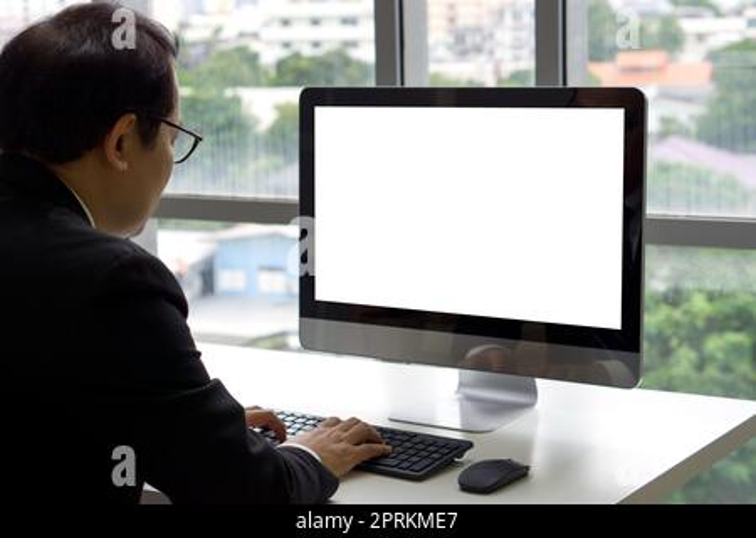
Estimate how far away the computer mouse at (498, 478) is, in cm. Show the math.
Edges: (458, 485), (529, 467)
Real size ≈ 9.6 cm
Size in pixels = √((529 - 458)² + (485 - 467)²) = 73 px
Focal length ≈ 1290 px
Distance = focal length · real size / size in pixels = 1290 · 9.6 / 73 = 169.6 cm
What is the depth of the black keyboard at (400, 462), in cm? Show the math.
Edges: (275, 414), (473, 446)
Real size ≈ 27.6 cm
Size in pixels = √((473 - 275)² + (446 - 414)²) = 201 px
Distance = focal length · real size / size in pixels = 1290 · 27.6 / 201 = 177.1 cm
